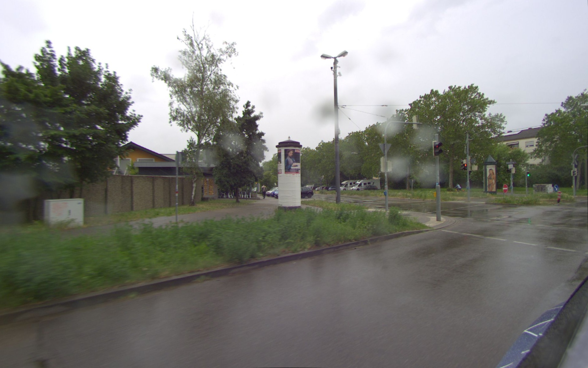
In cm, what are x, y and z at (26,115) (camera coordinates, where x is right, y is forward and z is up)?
(-1105, 1275, 262)

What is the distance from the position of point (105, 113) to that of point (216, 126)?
8.81m

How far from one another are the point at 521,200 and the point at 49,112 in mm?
26508

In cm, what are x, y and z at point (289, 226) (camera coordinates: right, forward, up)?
(-1, 707, -103)

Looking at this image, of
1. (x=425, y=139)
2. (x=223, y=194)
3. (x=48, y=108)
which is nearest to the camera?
(x=48, y=108)

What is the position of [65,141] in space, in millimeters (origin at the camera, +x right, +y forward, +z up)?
(-9328, 12661, 1565)

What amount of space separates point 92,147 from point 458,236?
14.6 meters

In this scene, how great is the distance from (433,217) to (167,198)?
19174 millimetres

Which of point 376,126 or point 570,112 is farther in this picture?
point 376,126

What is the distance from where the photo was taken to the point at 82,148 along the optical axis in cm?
1293

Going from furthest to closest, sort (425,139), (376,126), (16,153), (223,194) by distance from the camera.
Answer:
(376,126) → (425,139) → (223,194) → (16,153)

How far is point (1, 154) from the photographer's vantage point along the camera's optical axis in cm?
1154

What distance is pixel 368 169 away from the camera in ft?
227

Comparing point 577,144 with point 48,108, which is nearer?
point 48,108

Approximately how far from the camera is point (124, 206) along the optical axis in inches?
774

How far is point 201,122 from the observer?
2019 cm

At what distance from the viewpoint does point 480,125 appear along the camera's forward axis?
146 feet

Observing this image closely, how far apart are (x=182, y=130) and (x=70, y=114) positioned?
860 cm

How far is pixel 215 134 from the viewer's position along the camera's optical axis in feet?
75.9

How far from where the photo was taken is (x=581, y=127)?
39274mm

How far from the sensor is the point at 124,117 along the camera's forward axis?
14.9m

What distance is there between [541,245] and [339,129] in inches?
628

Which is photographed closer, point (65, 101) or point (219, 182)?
point (65, 101)
